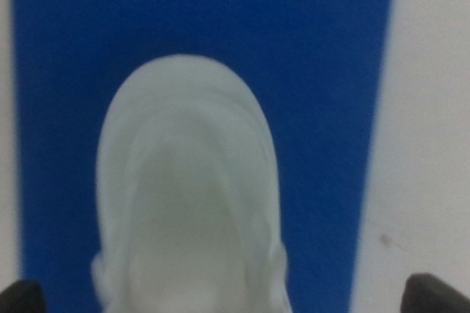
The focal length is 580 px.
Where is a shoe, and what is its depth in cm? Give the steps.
Position in the image: (190, 243)
Edges: (100, 236), (280, 230)
Size in the image = √((280 - 100)² + (236 - 230)²) = 180 px
True size ≈ 5.3 cm
Depth = focal length × true size / size in the image = 580 × 5.3 / 180 = 17.1 cm
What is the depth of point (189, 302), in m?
0.160
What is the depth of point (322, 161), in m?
0.166
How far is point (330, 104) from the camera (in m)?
0.162
